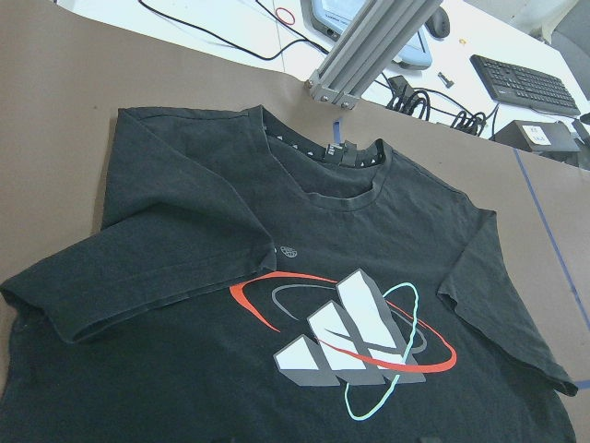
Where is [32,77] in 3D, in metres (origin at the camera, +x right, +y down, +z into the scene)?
(-0.236, -0.131, 0.383)

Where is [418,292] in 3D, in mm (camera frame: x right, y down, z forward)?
(139, 77, 485)

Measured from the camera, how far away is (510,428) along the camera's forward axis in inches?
17.93

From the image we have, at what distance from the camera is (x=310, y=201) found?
0.467 m

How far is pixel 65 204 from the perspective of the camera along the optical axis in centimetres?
34.7

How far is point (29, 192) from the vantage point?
1.107 ft

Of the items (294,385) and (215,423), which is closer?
(215,423)

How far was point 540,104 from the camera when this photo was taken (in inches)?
45.93

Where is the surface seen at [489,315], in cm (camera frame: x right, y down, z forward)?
(23.3, 10.9, 51.4)

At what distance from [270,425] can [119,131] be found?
28.5cm

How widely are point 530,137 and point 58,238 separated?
920mm

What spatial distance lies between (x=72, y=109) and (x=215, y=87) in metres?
0.157

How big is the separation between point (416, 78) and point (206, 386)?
81.7 cm

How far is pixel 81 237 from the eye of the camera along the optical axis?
341 mm

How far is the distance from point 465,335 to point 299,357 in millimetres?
219

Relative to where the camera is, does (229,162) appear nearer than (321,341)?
No

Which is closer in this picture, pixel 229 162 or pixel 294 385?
pixel 294 385

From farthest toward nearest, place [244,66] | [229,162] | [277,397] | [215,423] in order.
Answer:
[244,66]
[229,162]
[277,397]
[215,423]

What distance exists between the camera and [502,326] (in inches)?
20.20

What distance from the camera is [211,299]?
1.198 ft

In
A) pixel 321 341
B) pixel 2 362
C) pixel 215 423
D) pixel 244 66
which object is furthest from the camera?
pixel 244 66

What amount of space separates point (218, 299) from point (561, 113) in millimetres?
1268

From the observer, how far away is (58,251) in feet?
1.078
